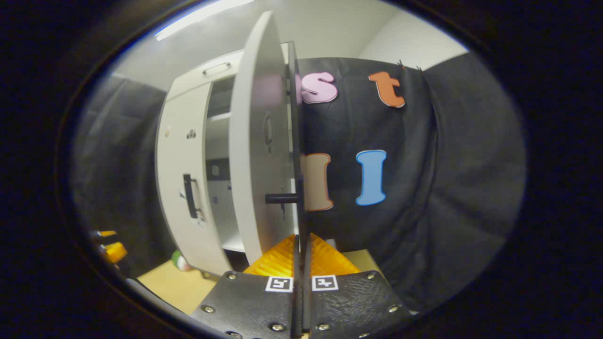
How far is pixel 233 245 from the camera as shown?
40.5cm

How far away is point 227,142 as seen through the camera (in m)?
0.658

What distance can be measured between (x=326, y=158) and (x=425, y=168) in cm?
54.6

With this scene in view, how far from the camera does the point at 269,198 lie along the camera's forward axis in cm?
12.3

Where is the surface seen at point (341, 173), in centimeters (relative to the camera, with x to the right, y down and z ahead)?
(18.9, 0.1, 70.3)

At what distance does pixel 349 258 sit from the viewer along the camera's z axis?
0.712 m

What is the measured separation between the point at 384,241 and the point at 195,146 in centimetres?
104.6

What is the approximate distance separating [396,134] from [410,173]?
0.770 ft

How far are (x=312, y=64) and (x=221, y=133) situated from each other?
67.8 cm

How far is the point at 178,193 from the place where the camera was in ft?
1.156

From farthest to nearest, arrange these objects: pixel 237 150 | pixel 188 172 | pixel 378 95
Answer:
pixel 378 95, pixel 188 172, pixel 237 150

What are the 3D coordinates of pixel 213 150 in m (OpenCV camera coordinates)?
(-0.440, -0.129, 0.650)

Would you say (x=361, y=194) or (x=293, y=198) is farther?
(x=361, y=194)

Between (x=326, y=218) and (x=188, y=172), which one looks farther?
(x=326, y=218)

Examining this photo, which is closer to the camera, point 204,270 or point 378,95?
point 204,270

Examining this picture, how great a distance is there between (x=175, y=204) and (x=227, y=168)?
13.66 inches

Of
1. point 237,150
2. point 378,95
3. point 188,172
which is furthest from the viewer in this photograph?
point 378,95

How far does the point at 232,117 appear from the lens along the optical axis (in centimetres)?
9.5

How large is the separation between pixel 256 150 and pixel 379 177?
2.288 feet

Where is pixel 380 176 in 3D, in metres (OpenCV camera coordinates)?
(0.384, 0.020, 0.672)

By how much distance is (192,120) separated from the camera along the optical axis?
13.55 inches

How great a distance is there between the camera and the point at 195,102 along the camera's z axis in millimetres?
343

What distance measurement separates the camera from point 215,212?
66.9 cm
